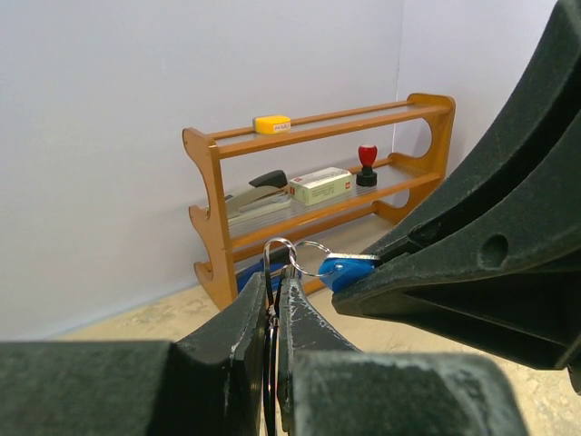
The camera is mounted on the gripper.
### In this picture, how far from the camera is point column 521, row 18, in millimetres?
582 millimetres, roughly.

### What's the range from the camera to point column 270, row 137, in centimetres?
Looks like 48.4 centimetres.

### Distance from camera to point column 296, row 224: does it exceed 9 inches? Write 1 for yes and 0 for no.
1

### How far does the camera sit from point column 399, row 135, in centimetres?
About 85.4 centimetres from the camera.

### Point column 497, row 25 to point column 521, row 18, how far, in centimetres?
Best guess: 4.0 centimetres.

